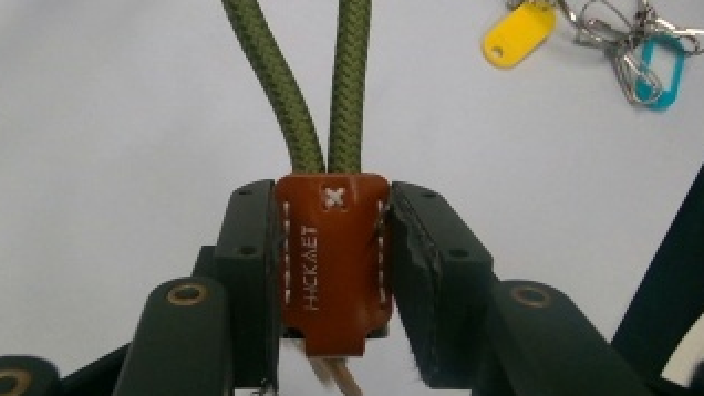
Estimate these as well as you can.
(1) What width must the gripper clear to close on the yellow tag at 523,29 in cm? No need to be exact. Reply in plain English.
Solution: Just about 2 cm.
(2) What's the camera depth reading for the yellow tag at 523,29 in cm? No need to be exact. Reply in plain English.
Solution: About 25 cm.
